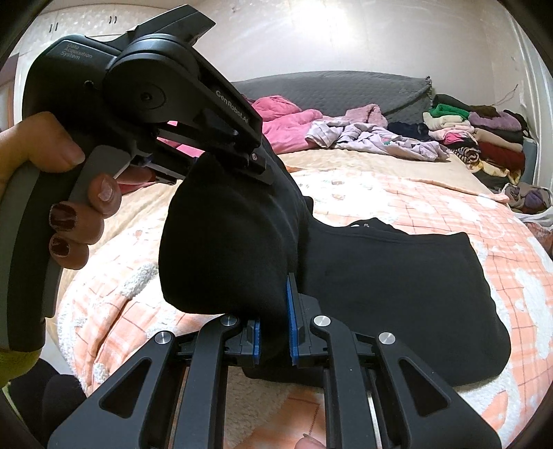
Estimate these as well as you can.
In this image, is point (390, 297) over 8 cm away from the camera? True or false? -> True
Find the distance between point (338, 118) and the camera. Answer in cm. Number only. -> 157
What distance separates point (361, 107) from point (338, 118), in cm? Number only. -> 23
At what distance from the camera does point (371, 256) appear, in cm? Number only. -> 24
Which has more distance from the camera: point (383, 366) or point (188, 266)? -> point (188, 266)
